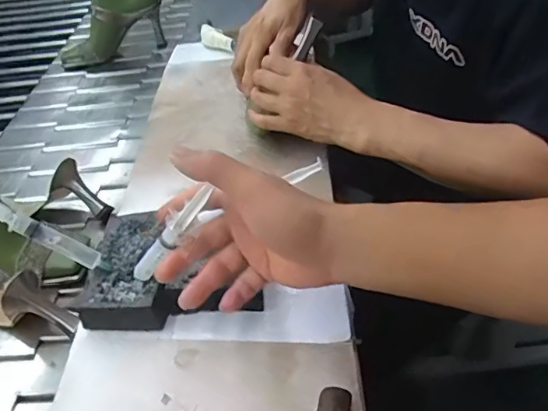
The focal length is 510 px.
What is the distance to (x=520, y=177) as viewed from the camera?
1.692ft

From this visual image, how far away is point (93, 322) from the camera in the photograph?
0.461 m

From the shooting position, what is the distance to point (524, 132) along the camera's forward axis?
20.04 inches

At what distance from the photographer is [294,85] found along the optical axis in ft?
1.927

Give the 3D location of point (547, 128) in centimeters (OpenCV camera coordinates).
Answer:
(26.2, -7.3, 49.1)

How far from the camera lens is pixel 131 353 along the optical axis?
44.3cm

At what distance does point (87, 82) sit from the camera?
1.016 m

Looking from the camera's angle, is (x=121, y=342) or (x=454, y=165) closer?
(x=121, y=342)

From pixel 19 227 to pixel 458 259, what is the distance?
1.213 feet

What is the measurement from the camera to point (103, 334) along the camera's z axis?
1.518 ft

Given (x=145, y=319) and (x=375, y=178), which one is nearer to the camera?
(x=145, y=319)

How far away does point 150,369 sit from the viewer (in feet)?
1.413

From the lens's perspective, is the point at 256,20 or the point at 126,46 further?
the point at 126,46

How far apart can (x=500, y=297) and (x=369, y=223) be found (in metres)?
0.108

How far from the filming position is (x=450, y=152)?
534mm

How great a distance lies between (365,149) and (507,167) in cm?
14.7

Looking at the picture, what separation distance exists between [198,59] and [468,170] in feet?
1.786

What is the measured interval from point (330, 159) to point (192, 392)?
331mm

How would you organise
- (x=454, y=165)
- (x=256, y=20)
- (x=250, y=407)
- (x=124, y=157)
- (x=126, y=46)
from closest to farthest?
(x=250, y=407) < (x=454, y=165) < (x=256, y=20) < (x=124, y=157) < (x=126, y=46)

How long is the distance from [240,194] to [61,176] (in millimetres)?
414

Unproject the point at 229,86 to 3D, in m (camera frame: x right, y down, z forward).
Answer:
(-0.070, -0.186, 0.796)

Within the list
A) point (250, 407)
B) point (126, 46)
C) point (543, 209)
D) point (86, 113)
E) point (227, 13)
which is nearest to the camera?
point (543, 209)

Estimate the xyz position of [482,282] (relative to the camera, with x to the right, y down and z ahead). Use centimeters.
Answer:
(14.7, 5.4, 35.8)
